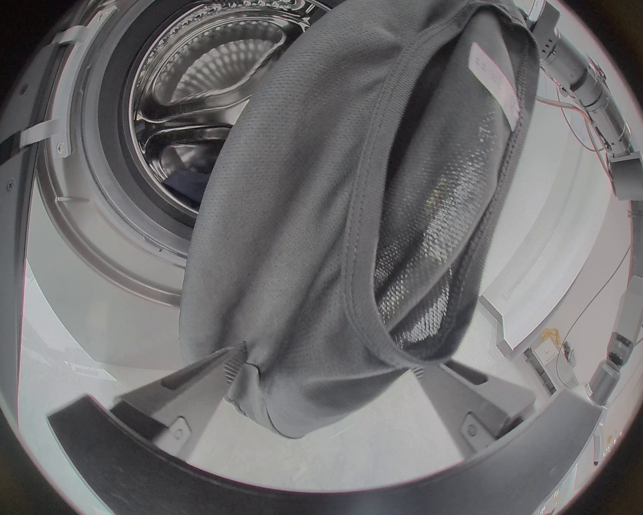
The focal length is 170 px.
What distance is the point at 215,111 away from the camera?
0.248 metres

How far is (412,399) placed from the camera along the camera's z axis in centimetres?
41.4

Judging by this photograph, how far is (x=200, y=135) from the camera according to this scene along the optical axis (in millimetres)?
271

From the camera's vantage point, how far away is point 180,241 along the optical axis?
0.134 metres

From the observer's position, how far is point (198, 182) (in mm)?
235

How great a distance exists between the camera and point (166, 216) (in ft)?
0.462

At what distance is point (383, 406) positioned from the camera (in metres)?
0.373
